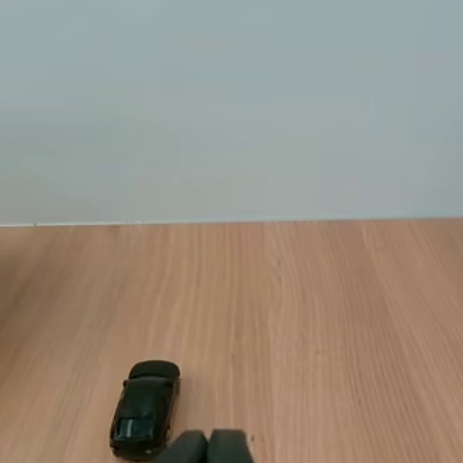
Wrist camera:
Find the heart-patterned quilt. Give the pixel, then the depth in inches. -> I can't tell, because I don't see any heart-patterned quilt.
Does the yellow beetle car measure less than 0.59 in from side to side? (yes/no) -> I can't spot any yellow beetle car.
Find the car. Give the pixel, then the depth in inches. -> x=144, y=407, 11 in
